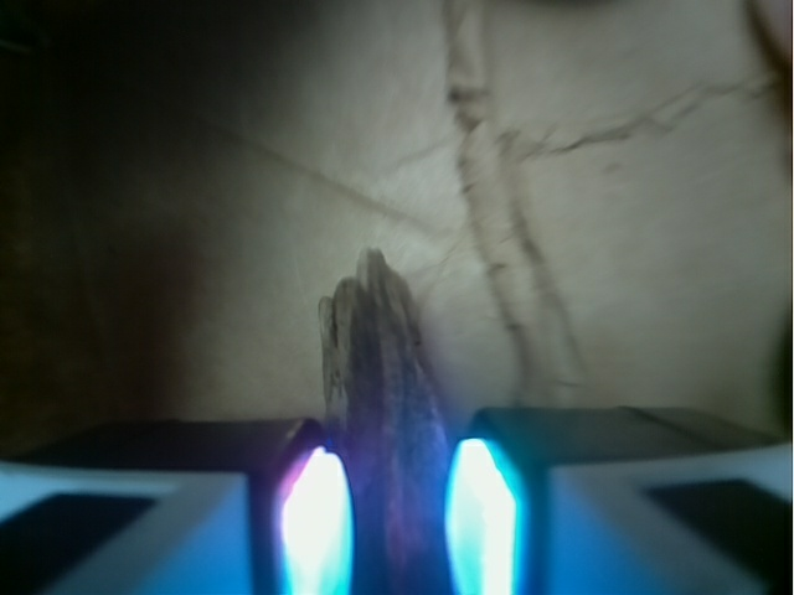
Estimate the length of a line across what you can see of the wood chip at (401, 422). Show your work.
True size ≈ 2.2 cm
Endpoints: (327, 436), (442, 415)
Size in pixels = sqrt((442 - 327)^2 + (436 - 415)^2) = 117 px
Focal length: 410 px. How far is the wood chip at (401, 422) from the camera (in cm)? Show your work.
Distance from the camera = focal length * true size / size in pixels = 410 * 2.2 / 117 = 7.7 cm
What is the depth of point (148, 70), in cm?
8.3
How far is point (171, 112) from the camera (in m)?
0.083
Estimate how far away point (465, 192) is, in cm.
7.5
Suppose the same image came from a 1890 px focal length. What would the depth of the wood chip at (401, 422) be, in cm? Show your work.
Distance from the camera = focal length * true size / size in pixels = 1890 * 2.2 / 117 = 35.5 cm
